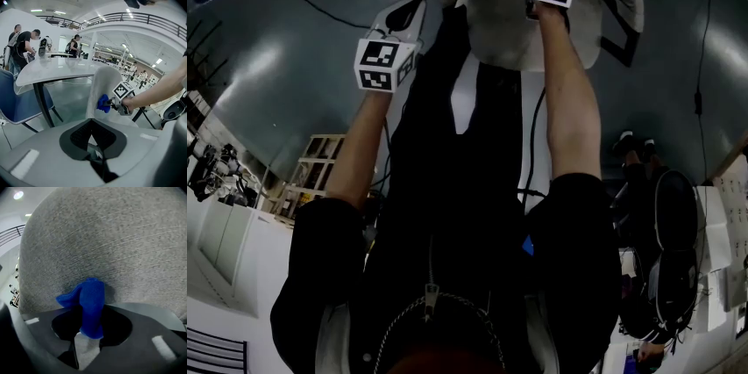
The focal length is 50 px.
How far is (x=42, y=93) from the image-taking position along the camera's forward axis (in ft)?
0.686

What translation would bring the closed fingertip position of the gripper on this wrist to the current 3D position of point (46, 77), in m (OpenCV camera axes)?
(-0.155, -0.103, 0.028)

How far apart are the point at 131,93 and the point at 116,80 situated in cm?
15.4

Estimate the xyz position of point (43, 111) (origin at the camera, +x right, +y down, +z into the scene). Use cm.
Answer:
(-28.9, 10.7, 24.9)

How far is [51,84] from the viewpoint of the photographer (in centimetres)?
121.6

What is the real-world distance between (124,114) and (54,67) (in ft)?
1.361

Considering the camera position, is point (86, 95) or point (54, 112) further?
point (86, 95)

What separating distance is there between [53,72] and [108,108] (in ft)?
1.151

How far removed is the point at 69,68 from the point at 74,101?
0.858 meters

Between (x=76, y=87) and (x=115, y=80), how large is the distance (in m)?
1.185

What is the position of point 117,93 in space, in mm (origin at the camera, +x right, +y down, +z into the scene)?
(112, -1, 243)

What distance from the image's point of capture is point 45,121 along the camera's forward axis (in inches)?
21.74

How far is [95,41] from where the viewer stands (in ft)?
8.011

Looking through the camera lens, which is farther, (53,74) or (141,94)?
(141,94)

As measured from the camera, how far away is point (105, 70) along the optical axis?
0.272 metres

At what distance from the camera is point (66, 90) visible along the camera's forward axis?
47.21 inches

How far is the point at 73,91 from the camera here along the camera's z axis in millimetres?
1241

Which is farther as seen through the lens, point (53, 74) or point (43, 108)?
point (43, 108)

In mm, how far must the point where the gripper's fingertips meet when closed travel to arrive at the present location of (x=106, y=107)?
243

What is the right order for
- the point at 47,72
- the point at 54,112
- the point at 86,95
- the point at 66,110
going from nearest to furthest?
the point at 47,72
the point at 54,112
the point at 66,110
the point at 86,95

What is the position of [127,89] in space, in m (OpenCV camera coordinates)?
(0.146, -0.018, 0.212)

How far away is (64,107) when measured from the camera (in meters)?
0.846

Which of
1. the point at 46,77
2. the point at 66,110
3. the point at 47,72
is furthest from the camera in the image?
the point at 66,110

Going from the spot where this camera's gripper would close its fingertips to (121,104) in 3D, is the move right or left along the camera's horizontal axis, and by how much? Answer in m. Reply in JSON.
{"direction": "right", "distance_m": 0.127}

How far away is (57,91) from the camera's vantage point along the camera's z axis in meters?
1.101

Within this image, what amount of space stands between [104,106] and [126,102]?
13.7cm

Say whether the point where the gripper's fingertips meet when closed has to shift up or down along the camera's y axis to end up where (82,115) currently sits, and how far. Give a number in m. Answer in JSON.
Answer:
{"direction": "down", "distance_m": 0.300}
